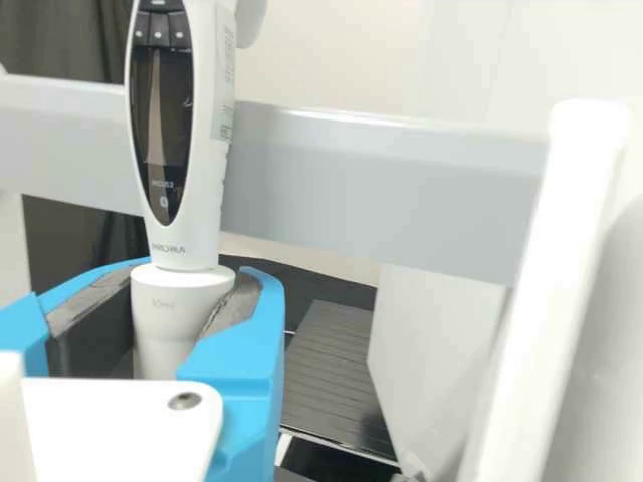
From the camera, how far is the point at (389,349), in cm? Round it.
~44 cm
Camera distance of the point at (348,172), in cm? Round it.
~16 cm
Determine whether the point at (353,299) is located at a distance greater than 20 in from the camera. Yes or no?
yes
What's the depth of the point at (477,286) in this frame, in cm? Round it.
~27 cm
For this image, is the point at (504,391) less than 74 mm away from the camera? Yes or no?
no
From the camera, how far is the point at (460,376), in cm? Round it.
~29 cm
